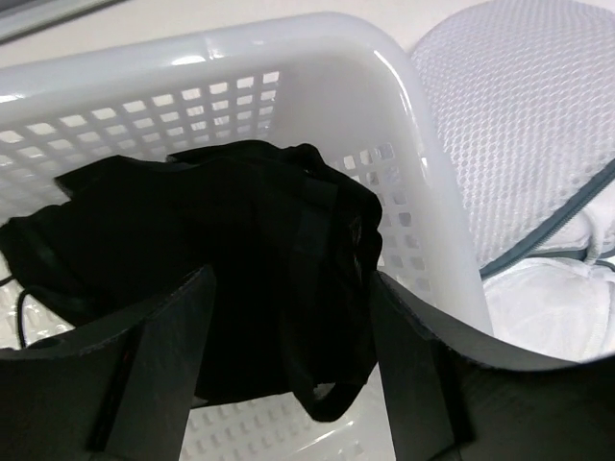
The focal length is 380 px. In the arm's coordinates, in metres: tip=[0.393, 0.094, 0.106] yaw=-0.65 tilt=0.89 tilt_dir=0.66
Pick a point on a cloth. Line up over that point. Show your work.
Cloth: pixel (282, 226)
Going straight down, the gripper lands at: (281, 272)
Gap right in the picture ~ 0.000 m
Gap up in the picture ~ 0.020 m
Picture right, in the arm's axes = (cos(yaw), sin(yaw)) = (cos(-0.65), sin(-0.65)) = (0.796, -0.605)
Picture up, in the arm's axes = (-sin(yaw), cos(yaw)) = (0.605, 0.796)
Move = gap right * picture right + gap up * picture up = 0.000 * (0.796, -0.605) + 0.020 * (0.605, 0.796) = (0.012, 0.016) m
Target = tip + move = (0.393, 0.094) + (0.012, 0.016) = (0.405, 0.110) m
Distance to move = sqrt(0.012**2 + 0.016**2) = 0.02000 m
Lined up before the move (within 0.02 m)? 0.02000 >= 0.02, so no
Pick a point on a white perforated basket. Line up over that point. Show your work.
White perforated basket: pixel (323, 81)
Going straight down, the gripper lands at: (281, 272)
Gap right in the picture ~ 0.014 m
Gap up in the picture ~ 0.079 m
Picture right, in the arm's axes = (cos(yaw), sin(yaw)) = (cos(-0.65), sin(-0.65)) = (0.796, -0.605)
Picture up, in the arm's axes = (-sin(yaw), cos(yaw)) = (0.605, 0.796)
Move = gap right * picture right + gap up * picture up = 0.014 * (0.796, -0.605) + 0.079 * (0.605, 0.796) = (0.059, 0.054) m
Target = tip + move = (0.393, 0.094) + (0.059, 0.054) = (0.452, 0.148) m
Distance to move = sqrt(0.059**2 + 0.054**2) = 0.080 m
Lined up before the move (within 0.02 m)? 0.080 >= 0.02, so no
